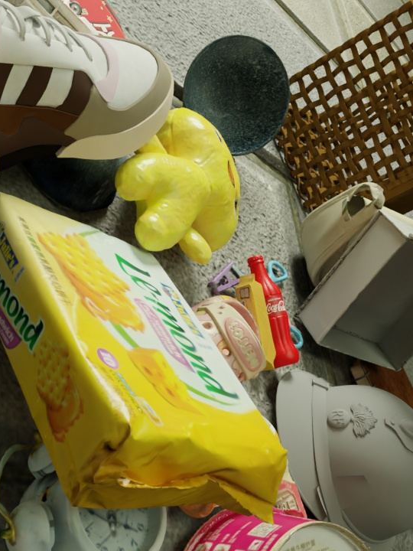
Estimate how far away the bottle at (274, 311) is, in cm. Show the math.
Edge pixels: (262, 255), (289, 365)
Actual size ≈ 11.8 cm
Size in pixels = √((289 - 262)² + (365 - 255)²) = 113 px
Focal length ≈ 700 px
Depth = focal length × actual size / size in pixels = 700 × 11.8 / 113 = 73.1 cm
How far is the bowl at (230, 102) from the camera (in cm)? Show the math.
Edge pixels: (200, 51), (280, 129)
Actual size ≈ 13.3 cm
Size in pixels = √((280 - 200)² + (129 - 51)²) = 112 px
Depth = focal length × actual size / size in pixels = 700 × 13.3 / 112 = 83.1 cm
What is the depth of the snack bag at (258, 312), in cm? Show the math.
Edge pixels: (244, 274), (268, 370)
Actual size ≈ 10.0 cm
Size in pixels = √((268 - 244)² + (370 - 274)²) = 99 px
Depth = focal length × actual size / size in pixels = 700 × 10.0 / 99 = 70.7 cm
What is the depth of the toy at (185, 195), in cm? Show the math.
Edge pixels: (191, 109), (191, 259)
Actual size ≈ 13.3 cm
Size in pixels = 259 - 109 = 150 px
Depth = focal length × actual size / size in pixels = 700 × 13.3 / 150 = 62.1 cm
